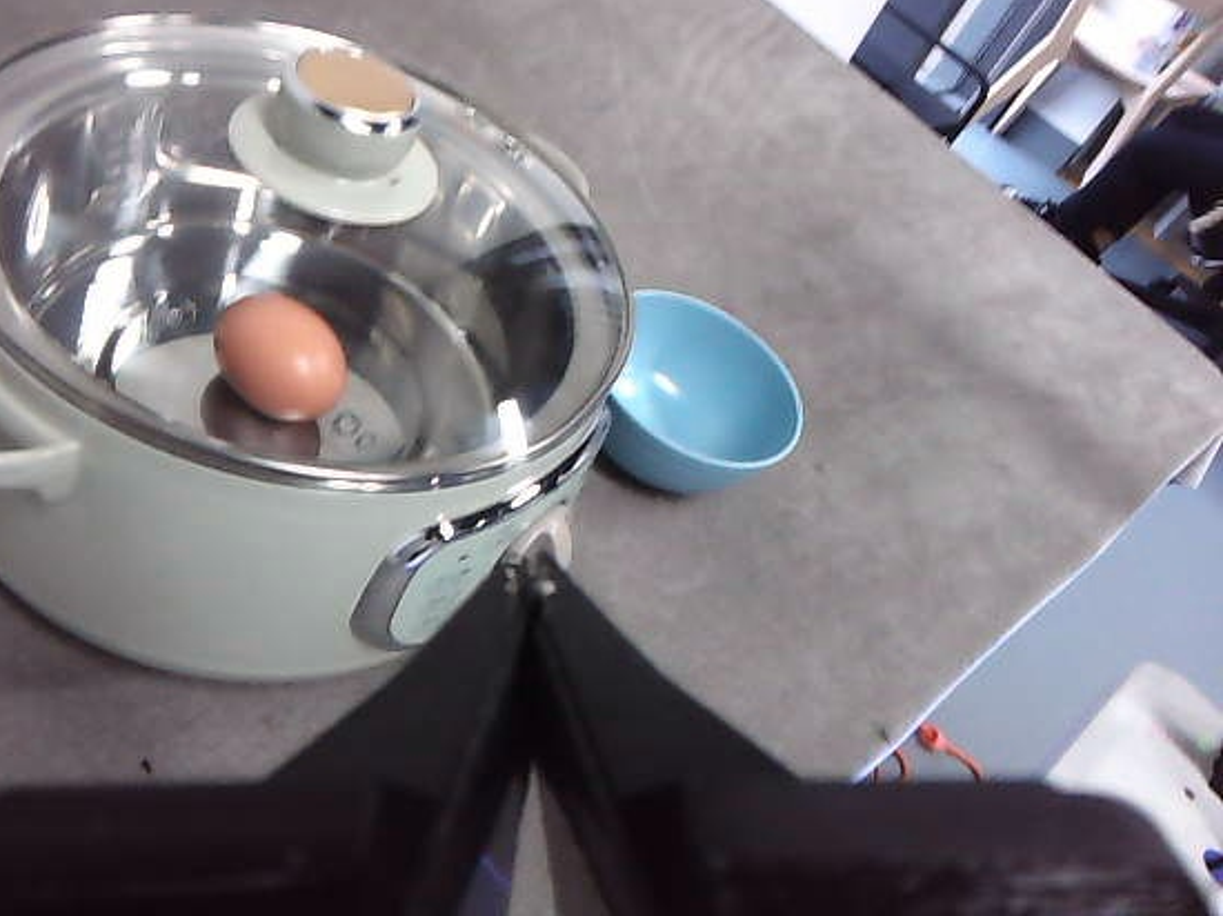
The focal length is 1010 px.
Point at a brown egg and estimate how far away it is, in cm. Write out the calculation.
Pixel: (283, 356)
Edges: (230, 307), (331, 407)
Apparent span = sqrt((331 - 230)^2 + (407 - 307)^2) = 142 px
True span ≈ 5.5 cm
Distance = focal length * true span / apparent span = 1010 * 5.5 / 142 = 39.1 cm
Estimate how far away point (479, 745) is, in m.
0.089
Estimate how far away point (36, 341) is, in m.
0.280
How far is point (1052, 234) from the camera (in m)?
0.927
